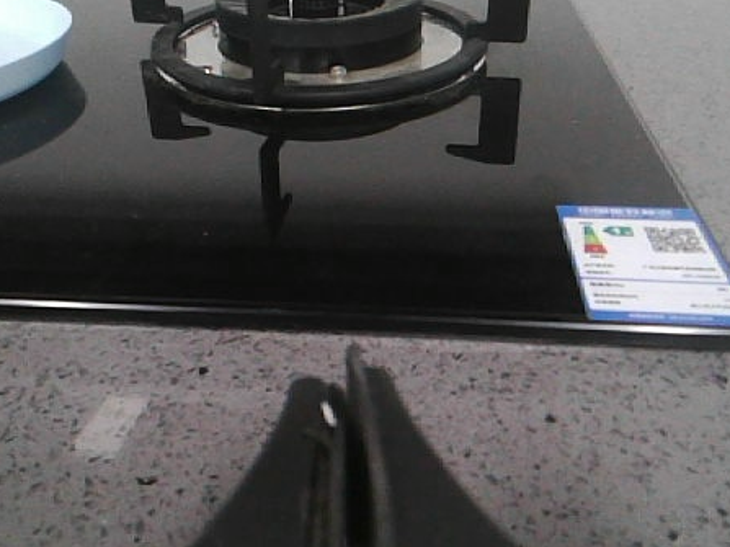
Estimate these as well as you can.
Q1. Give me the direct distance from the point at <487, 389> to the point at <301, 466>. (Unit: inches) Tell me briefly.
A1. Straight-line distance, the point at <487, 389> to the point at <301, 466>: 5.3 inches.

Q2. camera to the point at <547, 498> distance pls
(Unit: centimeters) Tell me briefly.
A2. The depth of the point at <547, 498> is 18.7 centimeters.

